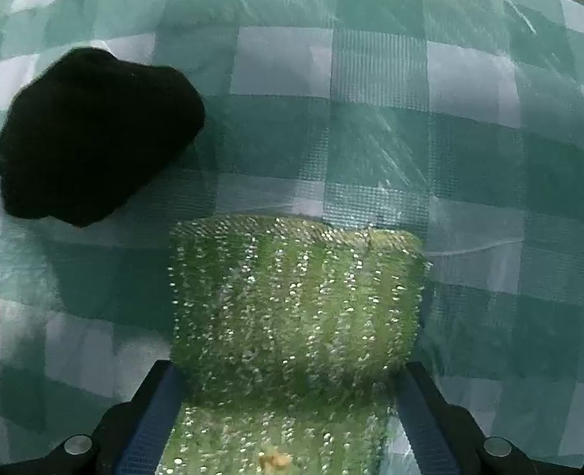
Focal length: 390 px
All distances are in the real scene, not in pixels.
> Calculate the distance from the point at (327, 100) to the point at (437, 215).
5.3 centimetres
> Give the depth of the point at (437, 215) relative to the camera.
12.1 centimetres
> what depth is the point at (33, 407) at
13.3 centimetres
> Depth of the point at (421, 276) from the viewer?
11.7 centimetres
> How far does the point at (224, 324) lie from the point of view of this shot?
11.7 centimetres
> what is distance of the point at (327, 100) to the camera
12.8 centimetres
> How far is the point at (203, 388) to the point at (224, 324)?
2.2 centimetres
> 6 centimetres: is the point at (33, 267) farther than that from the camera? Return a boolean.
True
